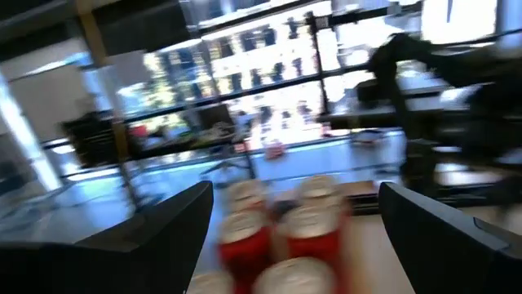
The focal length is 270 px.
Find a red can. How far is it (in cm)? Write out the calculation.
Pixel: (245, 243)
Edges: (220, 254), (271, 249)
Apparent size = √((271 - 220)² + (254 - 249)²) = 51 px
Real size ≈ 5.4 cm
Depth = focal length · real size / apparent size = 270 · 5.4 / 51 = 28.6 cm
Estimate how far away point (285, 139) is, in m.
3.31
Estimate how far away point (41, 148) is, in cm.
354.3
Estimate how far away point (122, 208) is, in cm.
302.2
